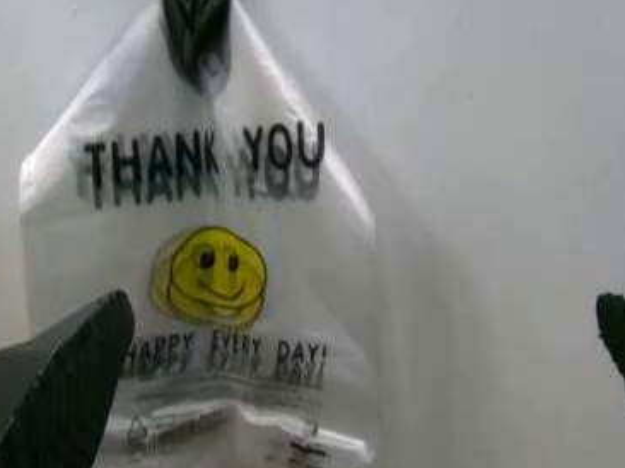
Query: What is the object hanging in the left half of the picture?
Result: It is a clear plastic bag with printing on it.
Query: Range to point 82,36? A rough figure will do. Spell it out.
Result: fifty-four centimetres
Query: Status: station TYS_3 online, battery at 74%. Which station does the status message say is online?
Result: The station that is online is TYS_3.
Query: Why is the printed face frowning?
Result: The printed face isn't frowning; it is smiling.
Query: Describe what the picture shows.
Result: A see-through plastic bag printed with cheerful words and a yellow face hangs in front of a plain pale surface, with dark gripper fingers at the edges.
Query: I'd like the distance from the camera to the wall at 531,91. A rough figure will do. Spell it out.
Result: forty-nine centimetres
